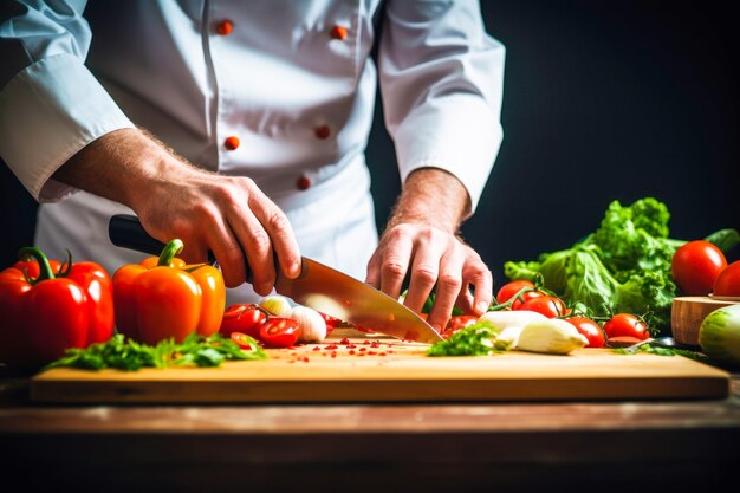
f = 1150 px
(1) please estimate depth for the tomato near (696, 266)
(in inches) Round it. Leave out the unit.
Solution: 44
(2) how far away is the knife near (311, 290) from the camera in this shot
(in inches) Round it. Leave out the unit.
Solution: 39
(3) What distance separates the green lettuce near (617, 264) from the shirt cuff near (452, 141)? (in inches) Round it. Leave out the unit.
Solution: 9
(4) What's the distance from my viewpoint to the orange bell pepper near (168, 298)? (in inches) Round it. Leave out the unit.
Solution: 35
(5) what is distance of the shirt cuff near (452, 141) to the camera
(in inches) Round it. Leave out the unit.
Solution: 48
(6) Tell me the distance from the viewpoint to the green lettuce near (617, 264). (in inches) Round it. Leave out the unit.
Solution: 49
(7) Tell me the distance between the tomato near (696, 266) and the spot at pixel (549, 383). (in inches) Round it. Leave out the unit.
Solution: 15
